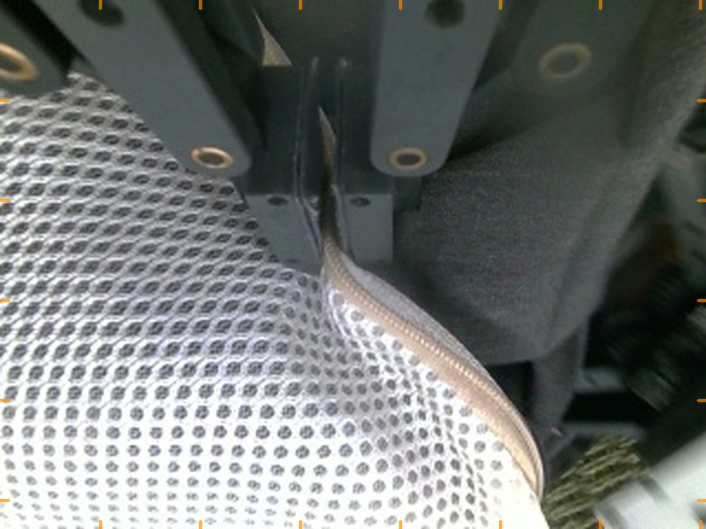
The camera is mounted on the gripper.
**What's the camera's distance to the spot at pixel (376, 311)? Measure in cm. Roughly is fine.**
about 10 cm

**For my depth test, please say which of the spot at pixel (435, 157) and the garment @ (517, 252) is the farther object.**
the garment @ (517, 252)

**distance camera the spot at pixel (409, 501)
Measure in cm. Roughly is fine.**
about 10 cm

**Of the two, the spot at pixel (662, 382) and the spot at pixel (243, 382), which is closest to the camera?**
the spot at pixel (243, 382)

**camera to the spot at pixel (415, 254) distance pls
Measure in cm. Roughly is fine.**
about 12 cm

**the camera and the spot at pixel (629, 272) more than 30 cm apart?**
no

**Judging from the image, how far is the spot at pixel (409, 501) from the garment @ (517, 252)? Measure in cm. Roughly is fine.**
about 6 cm

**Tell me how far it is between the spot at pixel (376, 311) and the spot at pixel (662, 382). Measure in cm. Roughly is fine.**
about 12 cm

